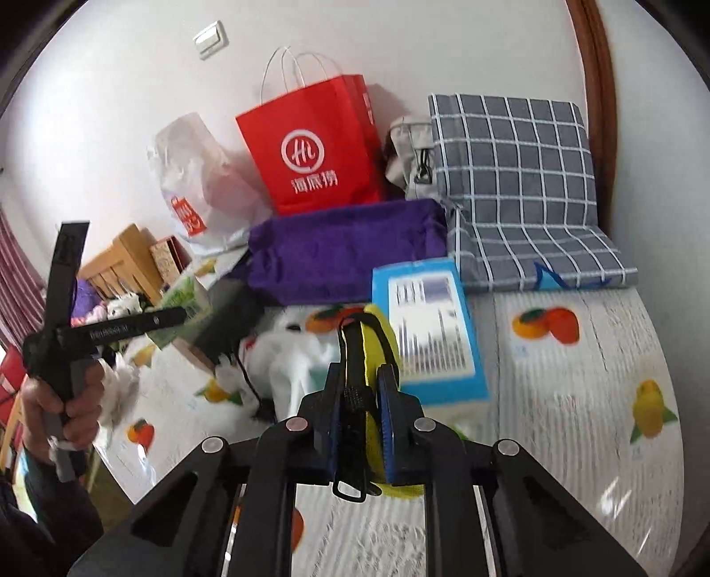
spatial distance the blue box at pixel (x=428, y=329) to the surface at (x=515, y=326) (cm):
12
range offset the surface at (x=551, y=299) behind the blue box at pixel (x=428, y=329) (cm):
5
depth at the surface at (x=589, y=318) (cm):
23
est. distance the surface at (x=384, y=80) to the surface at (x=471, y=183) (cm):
30
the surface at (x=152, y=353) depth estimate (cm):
39
